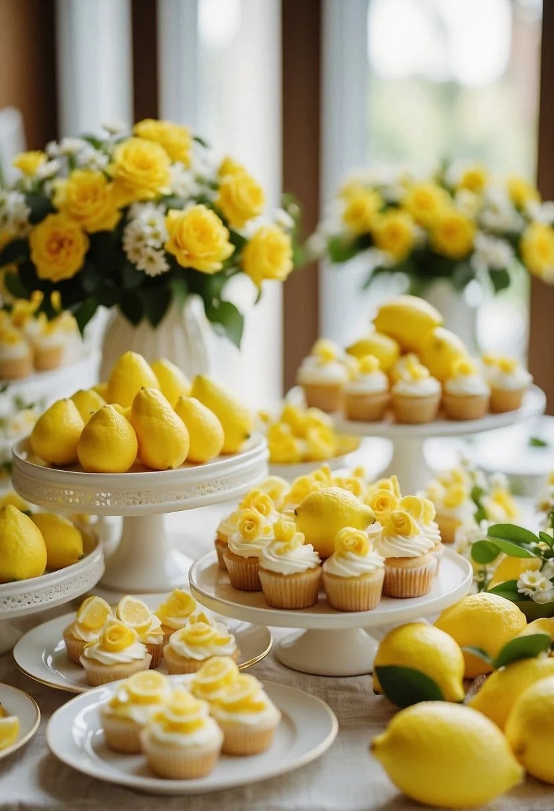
Q1. How wide does the yellow lemon located at 482,627 measure? I need it in meters.
A1. Approx. 0.07 meters

Q2. I'm about to grab the cupcake located at 289,569. How wide is it? I need it in meters.
A2. Approx. 0.05 meters

Q3. Which is bigger, the cupcake located at 289,569 or the white cake stand located at 323,622?
A3. The white cake stand

Q4. How far does the cupcake wrapper located at 290,588 extend at its longest? I need it in meters.
A4. Approx. 0.05 meters

